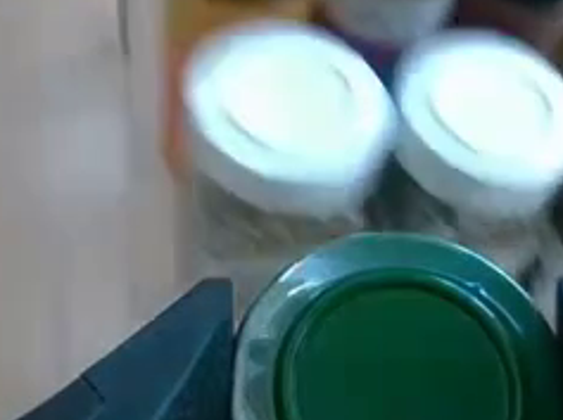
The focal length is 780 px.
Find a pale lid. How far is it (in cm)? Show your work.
Pixel: (288, 103)
Edge pixels: (188, 118), (393, 118)
Apparent size = 393 − 188 = 205 px
Physical size ≈ 4.5 cm
Distance = focal length × physical size ÷ apparent size = 780 × 4.5 ÷ 205 = 17.1 cm
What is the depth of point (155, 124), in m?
0.353
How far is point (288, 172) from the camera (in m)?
0.161
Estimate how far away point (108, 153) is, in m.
0.339
